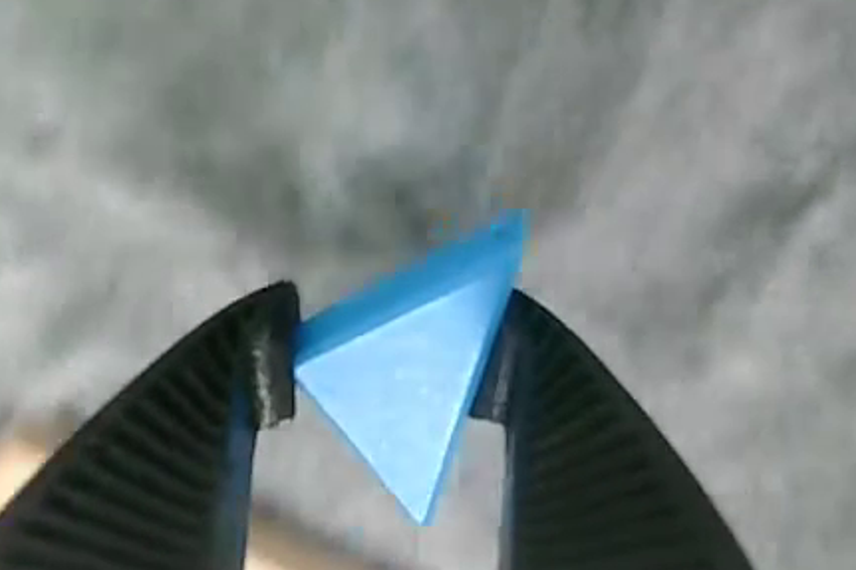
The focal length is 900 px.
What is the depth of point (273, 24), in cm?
11.4
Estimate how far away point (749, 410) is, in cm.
15.7
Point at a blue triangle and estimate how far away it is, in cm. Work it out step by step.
Pixel: (408, 376)
Endpoints: (321, 314), (484, 371)
Apparent span = √((484 - 321)² + (371 - 314)²) = 173 px
Real span ≈ 2.2 cm
Depth = focal length · real span / apparent span = 900 · 2.2 / 173 = 11.4 cm
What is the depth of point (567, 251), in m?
0.14
